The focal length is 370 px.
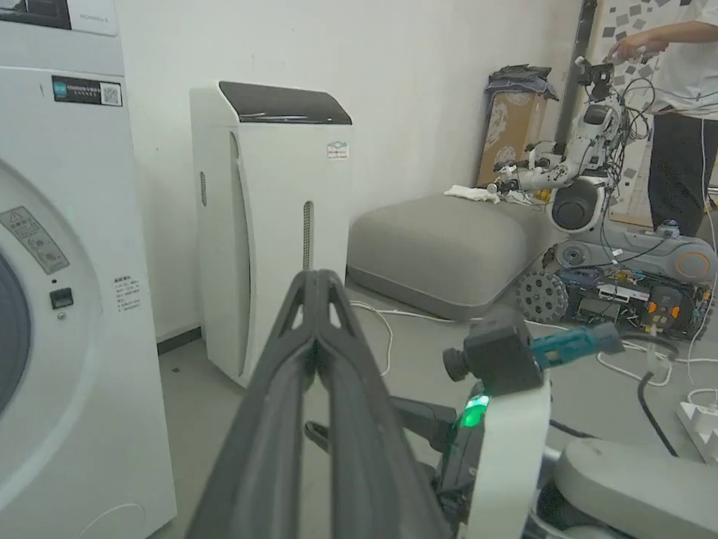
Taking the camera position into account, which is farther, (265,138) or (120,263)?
(265,138)

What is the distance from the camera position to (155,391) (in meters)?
0.51

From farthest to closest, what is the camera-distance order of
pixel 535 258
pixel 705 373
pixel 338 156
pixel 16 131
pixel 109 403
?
pixel 535 258
pixel 705 373
pixel 338 156
pixel 109 403
pixel 16 131

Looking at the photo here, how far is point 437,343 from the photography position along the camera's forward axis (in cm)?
127.3

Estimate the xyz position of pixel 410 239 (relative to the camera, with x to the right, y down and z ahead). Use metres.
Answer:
(0.189, -0.115, 1.417)

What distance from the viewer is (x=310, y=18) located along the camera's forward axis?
1107 mm

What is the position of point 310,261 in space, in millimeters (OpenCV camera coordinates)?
(-130, -19, 937)

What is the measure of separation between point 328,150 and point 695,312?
1.41 m

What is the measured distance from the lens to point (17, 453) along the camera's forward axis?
38.8 centimetres

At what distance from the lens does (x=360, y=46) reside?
1.30 meters

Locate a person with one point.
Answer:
[692,75]

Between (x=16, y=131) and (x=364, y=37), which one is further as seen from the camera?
(x=364, y=37)

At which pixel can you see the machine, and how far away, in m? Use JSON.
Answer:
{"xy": [95, 263], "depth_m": 0.390}

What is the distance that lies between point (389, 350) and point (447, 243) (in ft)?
1.43

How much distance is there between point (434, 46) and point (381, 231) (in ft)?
3.02

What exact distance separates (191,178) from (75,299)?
2.178 feet

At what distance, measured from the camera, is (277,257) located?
33.10 inches

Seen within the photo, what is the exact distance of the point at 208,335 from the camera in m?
1.00

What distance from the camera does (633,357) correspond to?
1.33 m
